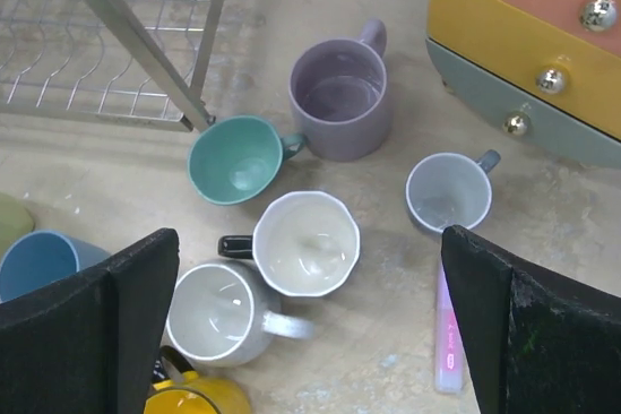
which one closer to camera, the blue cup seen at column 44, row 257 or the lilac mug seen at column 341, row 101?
The blue cup

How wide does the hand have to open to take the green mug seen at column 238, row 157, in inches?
4 in

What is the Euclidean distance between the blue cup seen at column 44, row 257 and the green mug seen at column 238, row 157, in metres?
0.21 m

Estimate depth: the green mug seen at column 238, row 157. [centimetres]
48 cm

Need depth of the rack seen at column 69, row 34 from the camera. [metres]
0.57 m

